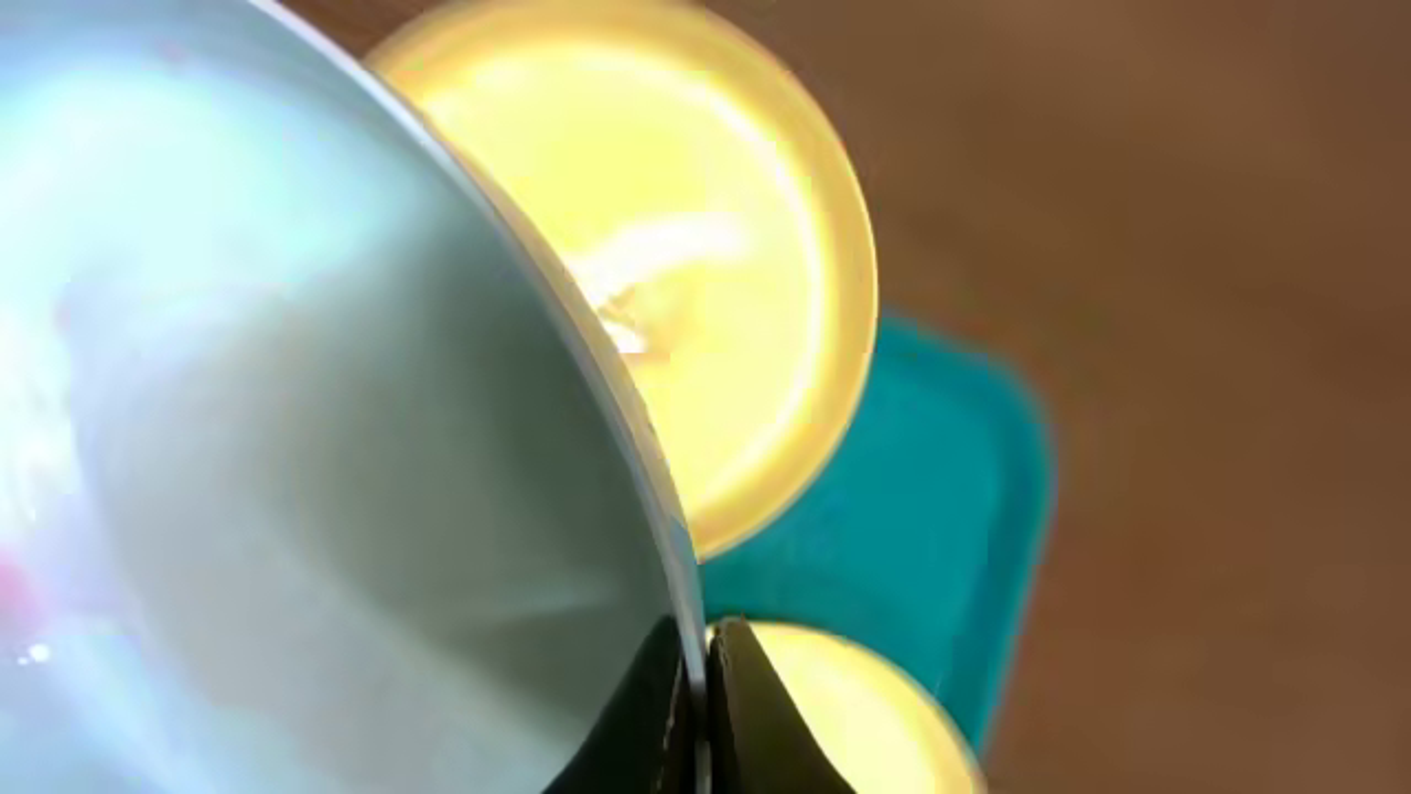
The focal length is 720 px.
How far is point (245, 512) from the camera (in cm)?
12.4
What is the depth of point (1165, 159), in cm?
31.0
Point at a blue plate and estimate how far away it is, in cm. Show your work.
Pixel: (894, 561)
Edges: (851, 638), (987, 361)
Size in the image = √((987 − 851)² + (638 − 361)²) = 309 px
Physical size ≈ 12.2 cm
Distance from the camera = focal length × physical size / size in the image = 720 × 12.2 / 309 = 28.4 cm
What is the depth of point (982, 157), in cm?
29.0
